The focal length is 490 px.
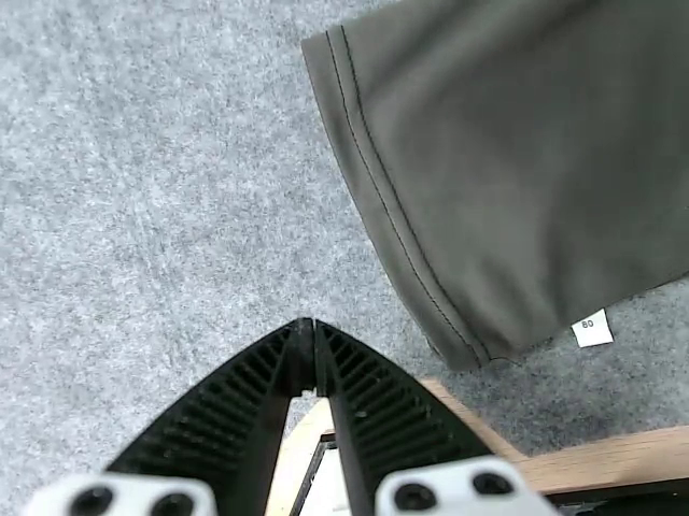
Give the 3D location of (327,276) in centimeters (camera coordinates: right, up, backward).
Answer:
(-0.2, -1.1, -23.4)

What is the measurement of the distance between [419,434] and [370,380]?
18mm

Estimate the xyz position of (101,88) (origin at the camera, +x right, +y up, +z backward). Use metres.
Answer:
(-0.105, 0.075, -0.224)

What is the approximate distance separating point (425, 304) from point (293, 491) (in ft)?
0.42

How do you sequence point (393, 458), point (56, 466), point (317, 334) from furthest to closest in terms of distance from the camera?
point (56, 466)
point (317, 334)
point (393, 458)

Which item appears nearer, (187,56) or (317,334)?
(317,334)

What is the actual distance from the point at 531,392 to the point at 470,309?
5.2 centimetres

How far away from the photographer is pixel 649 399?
0.23 meters

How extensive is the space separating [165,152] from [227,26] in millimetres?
62

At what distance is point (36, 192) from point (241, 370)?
7.32 inches

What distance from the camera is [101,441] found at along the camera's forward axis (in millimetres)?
268

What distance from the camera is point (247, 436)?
0.09 metres

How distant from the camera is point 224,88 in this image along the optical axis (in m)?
0.22

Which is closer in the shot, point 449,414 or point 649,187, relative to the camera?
point 449,414

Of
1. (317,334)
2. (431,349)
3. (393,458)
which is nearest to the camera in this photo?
(393,458)

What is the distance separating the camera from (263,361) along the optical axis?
0.372 feet

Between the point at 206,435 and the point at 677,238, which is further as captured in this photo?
the point at 677,238

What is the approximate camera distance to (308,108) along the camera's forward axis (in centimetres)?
21.8

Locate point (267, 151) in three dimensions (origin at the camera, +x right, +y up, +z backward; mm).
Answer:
(-29, 47, -223)

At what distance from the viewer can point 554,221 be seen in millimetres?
218

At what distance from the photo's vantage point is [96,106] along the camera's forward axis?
0.23 meters

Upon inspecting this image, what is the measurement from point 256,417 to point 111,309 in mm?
182

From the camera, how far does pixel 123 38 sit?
21.8 cm
